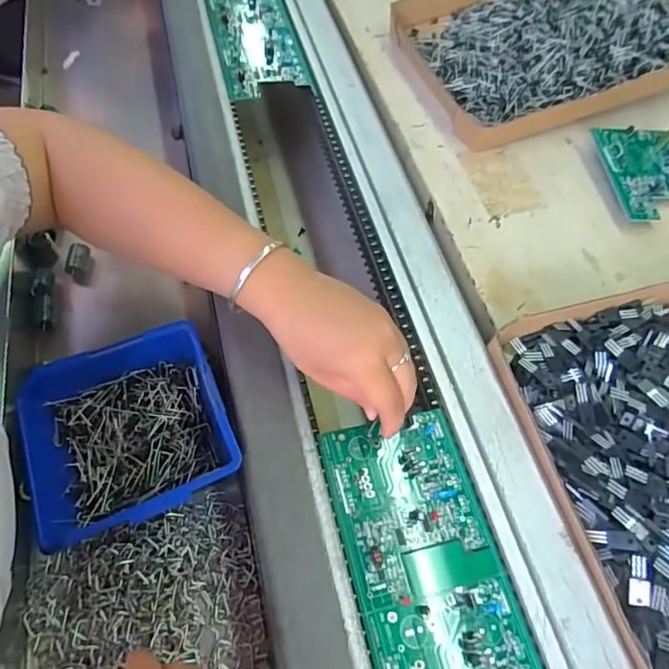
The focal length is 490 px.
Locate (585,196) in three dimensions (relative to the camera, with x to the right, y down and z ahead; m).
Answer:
(0.242, -0.135, 0.487)

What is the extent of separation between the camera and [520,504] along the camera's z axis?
13.10 inches

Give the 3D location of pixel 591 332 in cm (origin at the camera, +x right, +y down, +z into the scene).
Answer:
(19.7, -0.2, 39.3)

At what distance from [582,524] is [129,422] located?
12.36 inches

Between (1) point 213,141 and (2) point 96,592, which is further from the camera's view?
(1) point 213,141

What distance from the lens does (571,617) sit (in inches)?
12.05

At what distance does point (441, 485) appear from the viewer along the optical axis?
0.343 m

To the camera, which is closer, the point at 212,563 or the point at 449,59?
the point at 212,563

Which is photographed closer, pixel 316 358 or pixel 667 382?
pixel 316 358

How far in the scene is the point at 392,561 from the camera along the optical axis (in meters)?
0.316

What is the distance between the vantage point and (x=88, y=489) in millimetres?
335

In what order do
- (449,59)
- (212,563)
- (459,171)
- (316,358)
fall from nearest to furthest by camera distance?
1. (316,358)
2. (212,563)
3. (459,171)
4. (449,59)

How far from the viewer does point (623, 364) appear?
37.6cm

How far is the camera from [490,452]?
0.346 meters

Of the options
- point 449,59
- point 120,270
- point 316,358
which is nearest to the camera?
point 316,358

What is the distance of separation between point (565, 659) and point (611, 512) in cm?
9.0

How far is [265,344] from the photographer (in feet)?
1.154

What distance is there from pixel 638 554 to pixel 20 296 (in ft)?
1.608

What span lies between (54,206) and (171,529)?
239 millimetres

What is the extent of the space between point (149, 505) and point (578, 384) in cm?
30.5

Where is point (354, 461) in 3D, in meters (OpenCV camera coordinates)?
(0.013, 0.086, 0.341)

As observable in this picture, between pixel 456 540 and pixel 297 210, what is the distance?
17.32 inches

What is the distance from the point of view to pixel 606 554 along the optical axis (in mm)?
325
